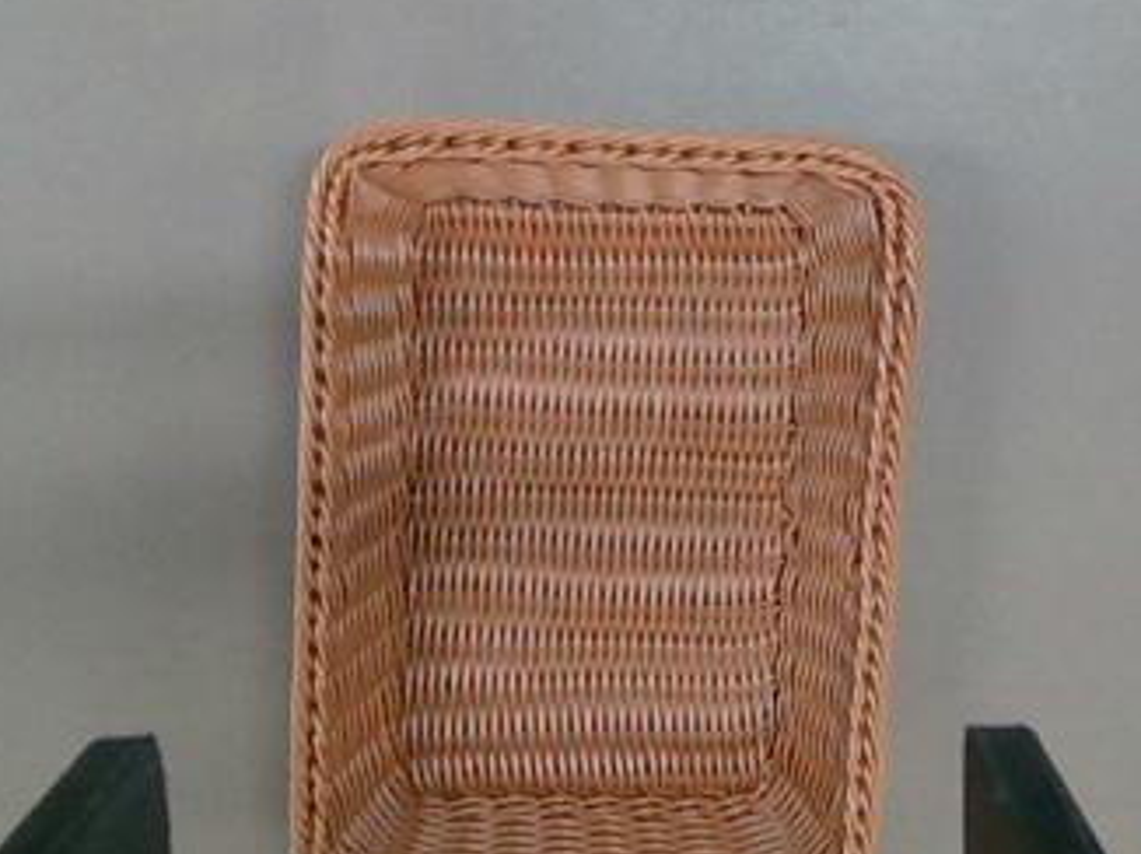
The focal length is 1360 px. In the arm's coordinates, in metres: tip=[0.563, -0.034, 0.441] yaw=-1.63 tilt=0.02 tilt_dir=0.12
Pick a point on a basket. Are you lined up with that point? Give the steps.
Basket: at (614, 358)
Spot straight below the gripper: (626, 309)
Gap right in the picture ≈ -0.006 m
Gap up in the picture ≈ -0.021 m
Picture right, in the arm's axes = (cos(yaw), sin(yaw)) = (cos(-1.63), sin(-1.63)) = (-0.059, -0.998)
Picture up, in the arm's axes = (-sin(yaw), cos(yaw)) = (0.998, -0.059)
Move = gap right × picture right + gap up × picture up = -0.006 × (-0.059, -0.998) + (-0.021) × (0.998, -0.059) = (-0.021, 0.007) m
New position = tip + move = (0.563, -0.034) + (-0.021, 0.007) = (0.542, -0.027) m
Length of the move = √((-0.021)² + 0.007²) = 0.022 m
Lined up (within 0.02 m)? 0.022 ≥ 0.02, so no
